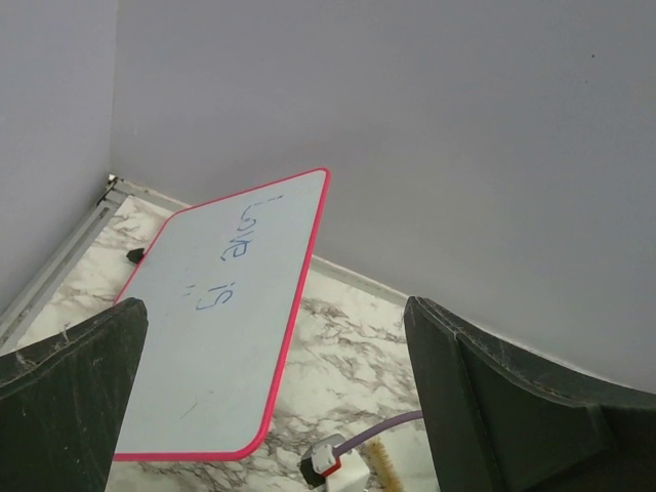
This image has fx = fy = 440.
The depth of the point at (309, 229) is 534 millimetres.
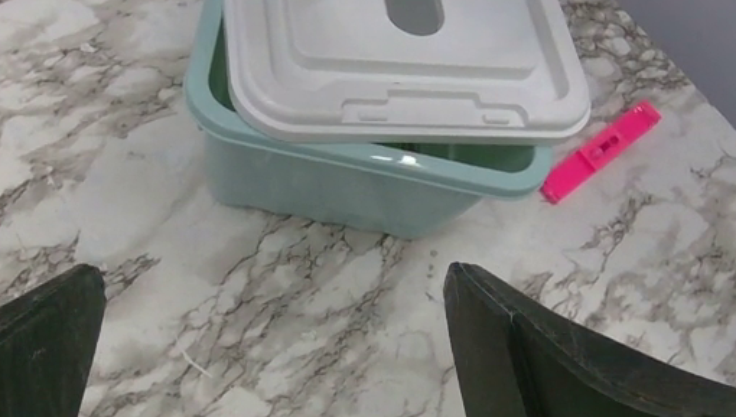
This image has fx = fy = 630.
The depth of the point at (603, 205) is 568 millimetres.
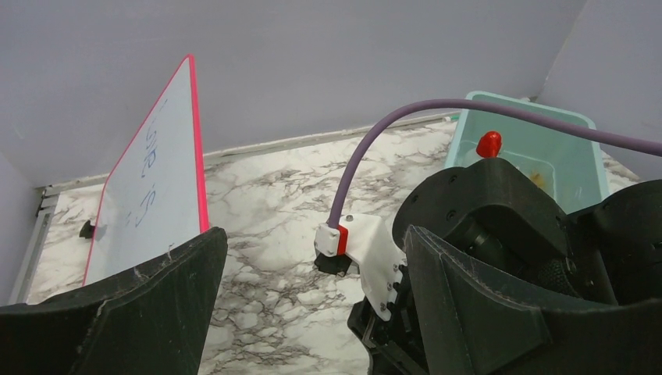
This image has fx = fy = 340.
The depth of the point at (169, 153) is 388 millimetres.
